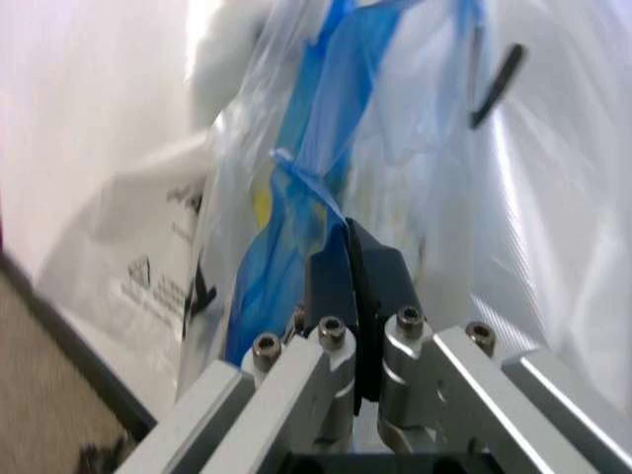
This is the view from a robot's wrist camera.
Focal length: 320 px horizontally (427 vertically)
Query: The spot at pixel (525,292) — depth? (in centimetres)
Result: 18.0 cm
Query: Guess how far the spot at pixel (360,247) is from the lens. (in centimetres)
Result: 11.7 cm
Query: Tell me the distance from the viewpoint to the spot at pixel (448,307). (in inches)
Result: 7.2 in
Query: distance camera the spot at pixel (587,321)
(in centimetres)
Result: 18.3 cm
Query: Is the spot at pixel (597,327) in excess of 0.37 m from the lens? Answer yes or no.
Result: no
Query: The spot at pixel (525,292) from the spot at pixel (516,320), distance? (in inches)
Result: 0.5 in
